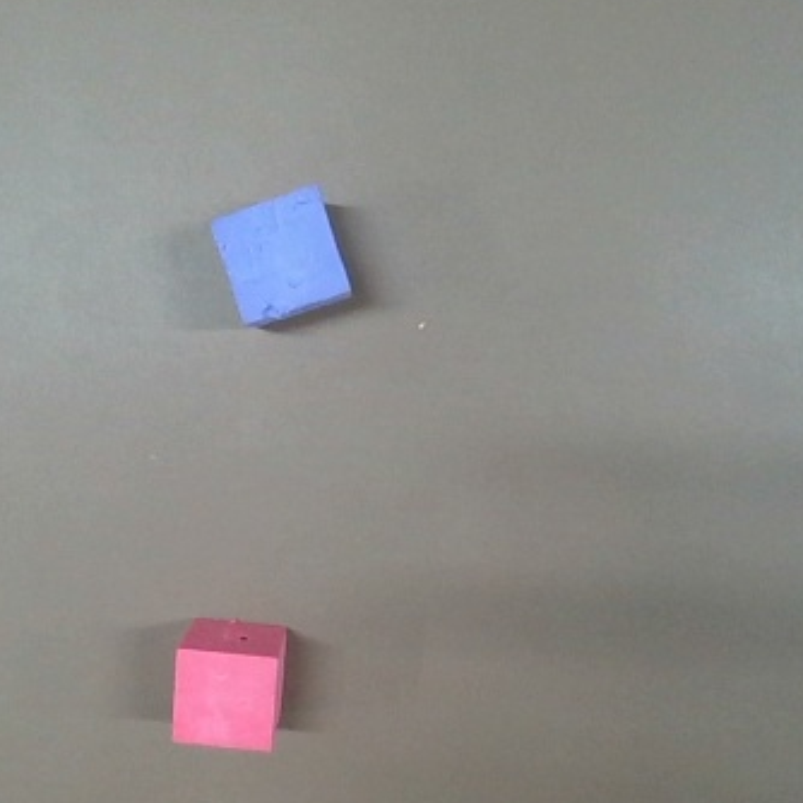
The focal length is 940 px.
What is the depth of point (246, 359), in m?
0.566
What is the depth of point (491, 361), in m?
0.563
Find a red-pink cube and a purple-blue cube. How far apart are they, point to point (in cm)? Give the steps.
Red-pink cube: at (227, 688), depth ≈ 54.2 cm
Purple-blue cube: at (275, 244), depth ≈ 49.7 cm
Difference in the image plane ≈ 24.8 cm
Depth difference = 54.2 − 49.7 = 4.5 cm
Straight-line distance = √(difference in the image plane² + depth difference²) = √(24.8² + 4.5²) = 25.2 cm
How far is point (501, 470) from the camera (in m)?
0.575
